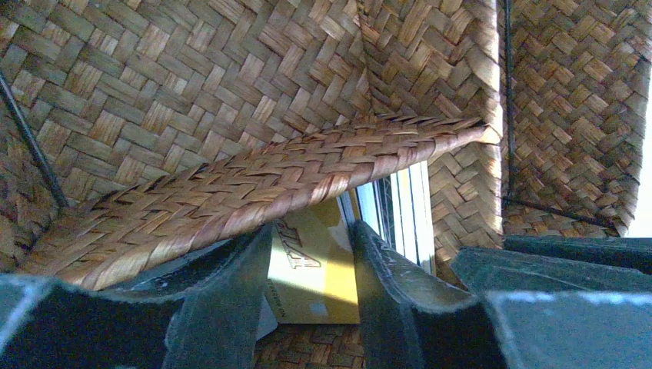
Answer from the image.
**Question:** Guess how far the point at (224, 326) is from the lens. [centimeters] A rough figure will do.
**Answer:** about 8 centimeters

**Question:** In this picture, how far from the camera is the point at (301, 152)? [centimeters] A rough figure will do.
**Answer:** about 13 centimeters

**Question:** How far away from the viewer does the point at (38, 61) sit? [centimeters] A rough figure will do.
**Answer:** about 11 centimeters

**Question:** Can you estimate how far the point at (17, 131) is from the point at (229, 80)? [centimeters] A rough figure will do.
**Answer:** about 8 centimeters

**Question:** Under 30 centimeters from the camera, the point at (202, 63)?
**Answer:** yep

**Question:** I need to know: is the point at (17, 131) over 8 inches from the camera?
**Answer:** nope

